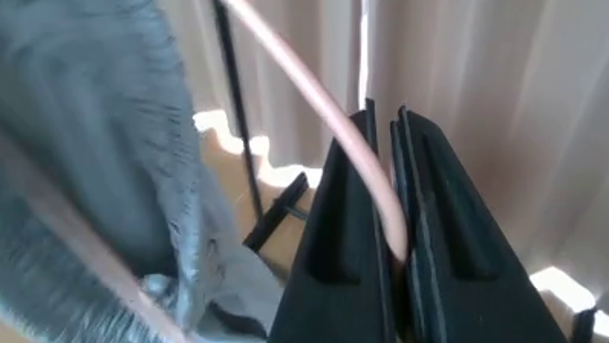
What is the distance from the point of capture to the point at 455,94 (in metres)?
0.82

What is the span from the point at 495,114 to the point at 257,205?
655 millimetres

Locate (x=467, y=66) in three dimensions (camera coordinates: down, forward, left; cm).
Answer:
(-16.5, 76.3, -25.8)

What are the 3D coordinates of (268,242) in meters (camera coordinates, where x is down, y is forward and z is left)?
(0.167, 1.210, 0.080)

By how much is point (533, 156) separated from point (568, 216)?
6.37 inches

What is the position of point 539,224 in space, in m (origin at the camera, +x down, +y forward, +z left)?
(0.107, 0.972, -0.474)

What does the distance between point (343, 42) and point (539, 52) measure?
1.076 feet

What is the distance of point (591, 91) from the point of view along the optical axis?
0.69 meters

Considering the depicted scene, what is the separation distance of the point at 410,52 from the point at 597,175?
0.38 m

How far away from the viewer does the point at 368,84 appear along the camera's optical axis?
0.91 meters

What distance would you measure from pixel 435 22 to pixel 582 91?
0.786 feet

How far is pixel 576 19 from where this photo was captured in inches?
24.38

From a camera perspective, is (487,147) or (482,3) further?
(487,147)

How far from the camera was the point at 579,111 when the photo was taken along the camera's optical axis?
0.72 m

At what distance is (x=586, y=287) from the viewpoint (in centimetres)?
103.2

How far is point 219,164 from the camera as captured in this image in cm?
138.7

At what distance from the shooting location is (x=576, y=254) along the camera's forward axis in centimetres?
97.9

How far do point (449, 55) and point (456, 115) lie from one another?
12.5 centimetres

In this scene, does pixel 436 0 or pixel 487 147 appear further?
pixel 487 147

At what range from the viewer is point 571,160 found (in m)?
0.81
